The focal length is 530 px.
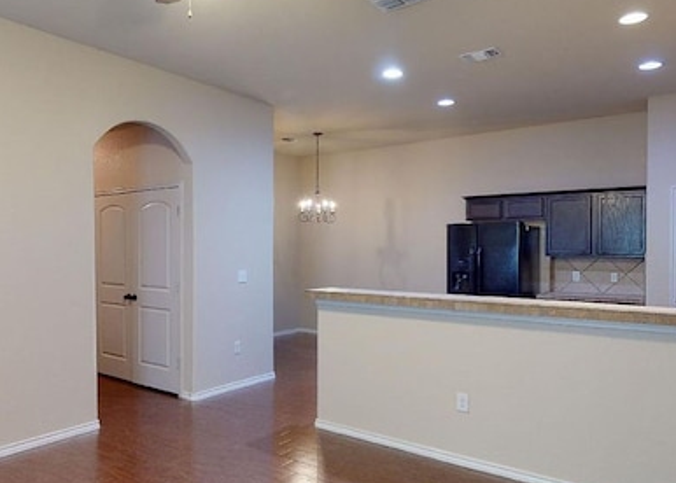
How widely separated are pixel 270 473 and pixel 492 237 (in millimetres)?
4238

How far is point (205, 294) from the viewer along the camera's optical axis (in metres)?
5.01

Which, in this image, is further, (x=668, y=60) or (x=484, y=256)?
(x=484, y=256)

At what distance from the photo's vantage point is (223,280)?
5192 millimetres

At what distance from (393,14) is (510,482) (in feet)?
10.1

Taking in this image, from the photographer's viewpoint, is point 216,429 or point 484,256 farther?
point 484,256

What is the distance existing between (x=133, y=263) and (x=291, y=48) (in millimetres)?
2810

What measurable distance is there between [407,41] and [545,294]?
3821 mm

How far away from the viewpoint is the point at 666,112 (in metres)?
5.47

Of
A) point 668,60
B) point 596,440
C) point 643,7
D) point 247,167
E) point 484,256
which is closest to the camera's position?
point 596,440

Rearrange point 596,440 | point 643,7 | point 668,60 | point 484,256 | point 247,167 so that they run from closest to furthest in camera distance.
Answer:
point 596,440 < point 643,7 < point 668,60 < point 247,167 < point 484,256

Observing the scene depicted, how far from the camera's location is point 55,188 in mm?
3908

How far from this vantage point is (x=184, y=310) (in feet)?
16.3

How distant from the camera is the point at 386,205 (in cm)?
813

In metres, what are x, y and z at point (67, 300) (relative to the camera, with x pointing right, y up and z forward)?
(-2.05, -0.45, 3.97)

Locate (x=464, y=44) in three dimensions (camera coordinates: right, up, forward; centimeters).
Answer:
(97, 150, 412)

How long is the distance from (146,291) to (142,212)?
800 mm

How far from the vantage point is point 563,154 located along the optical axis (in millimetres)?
6603

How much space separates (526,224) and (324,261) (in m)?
3.40

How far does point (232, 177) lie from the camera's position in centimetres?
529

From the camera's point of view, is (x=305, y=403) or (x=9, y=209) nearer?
(x=9, y=209)

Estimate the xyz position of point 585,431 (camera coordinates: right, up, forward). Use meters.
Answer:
(1.41, -1.09, 2.99)

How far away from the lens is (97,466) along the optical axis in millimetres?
3424
